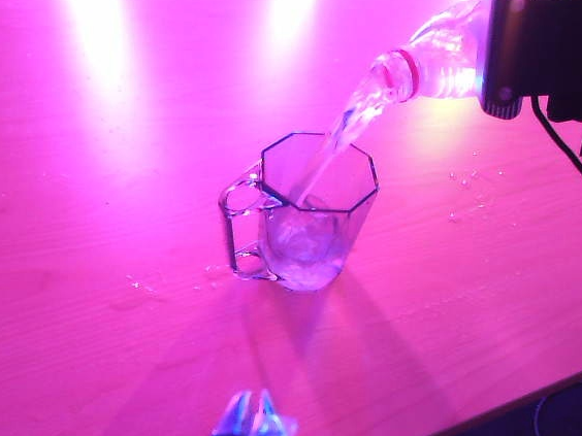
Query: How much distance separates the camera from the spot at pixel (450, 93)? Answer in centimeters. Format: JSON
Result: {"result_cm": 30.2}
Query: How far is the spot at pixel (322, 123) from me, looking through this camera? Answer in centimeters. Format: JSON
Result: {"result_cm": 51.8}
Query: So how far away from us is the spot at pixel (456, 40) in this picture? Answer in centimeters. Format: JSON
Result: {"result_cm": 29.0}
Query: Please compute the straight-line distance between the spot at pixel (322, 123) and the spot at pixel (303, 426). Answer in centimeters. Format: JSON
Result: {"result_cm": 32.5}
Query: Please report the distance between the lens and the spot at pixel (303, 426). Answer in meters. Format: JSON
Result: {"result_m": 0.298}
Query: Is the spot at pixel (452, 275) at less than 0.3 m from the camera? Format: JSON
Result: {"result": false}
